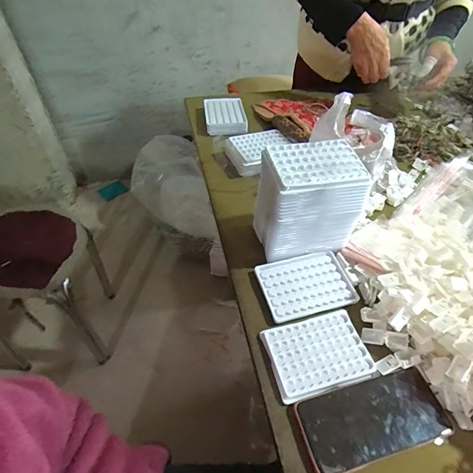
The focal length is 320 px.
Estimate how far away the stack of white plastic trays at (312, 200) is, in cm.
48.8
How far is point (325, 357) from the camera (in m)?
0.41
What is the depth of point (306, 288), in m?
0.48
